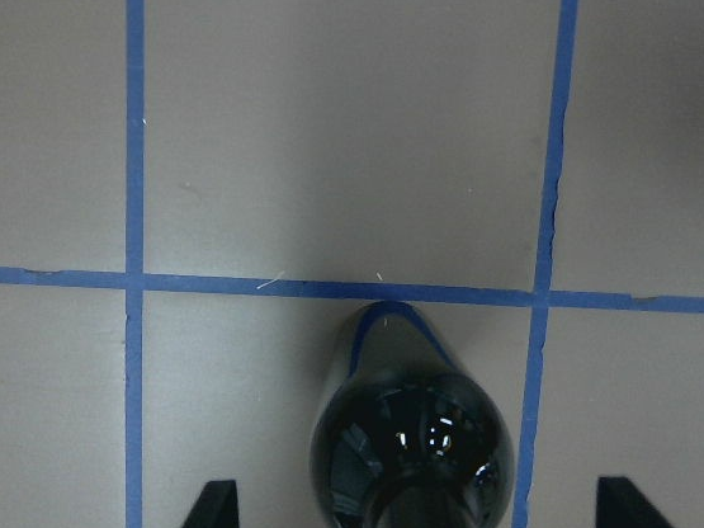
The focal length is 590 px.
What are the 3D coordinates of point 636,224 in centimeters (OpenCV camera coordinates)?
(16.8, -2.4, 34.3)

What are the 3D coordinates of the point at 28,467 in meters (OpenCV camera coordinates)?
(-0.200, 0.126, 0.364)

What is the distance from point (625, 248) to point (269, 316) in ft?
0.709

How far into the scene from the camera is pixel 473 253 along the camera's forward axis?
1.135 ft

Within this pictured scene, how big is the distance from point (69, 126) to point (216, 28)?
0.331 feet

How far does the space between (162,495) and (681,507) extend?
32.7 centimetres

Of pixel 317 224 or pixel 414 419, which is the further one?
pixel 317 224

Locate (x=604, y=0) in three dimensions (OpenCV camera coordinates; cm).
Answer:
(14.2, -14.9, 33.0)

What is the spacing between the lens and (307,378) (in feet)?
1.166

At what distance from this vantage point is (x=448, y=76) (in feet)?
1.101

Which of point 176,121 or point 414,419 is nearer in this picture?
point 414,419

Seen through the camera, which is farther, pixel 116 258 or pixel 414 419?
pixel 116 258

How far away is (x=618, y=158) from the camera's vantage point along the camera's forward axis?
339 mm

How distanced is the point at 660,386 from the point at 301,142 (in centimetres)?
26.2

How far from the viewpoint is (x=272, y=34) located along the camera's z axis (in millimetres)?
334

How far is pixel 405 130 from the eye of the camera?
339mm

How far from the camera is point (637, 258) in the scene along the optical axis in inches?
13.58

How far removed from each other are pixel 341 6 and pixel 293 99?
0.058 m

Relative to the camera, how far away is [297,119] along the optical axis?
1.113 feet

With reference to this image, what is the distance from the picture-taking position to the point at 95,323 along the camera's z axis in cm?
35.3

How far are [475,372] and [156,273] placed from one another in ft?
0.654
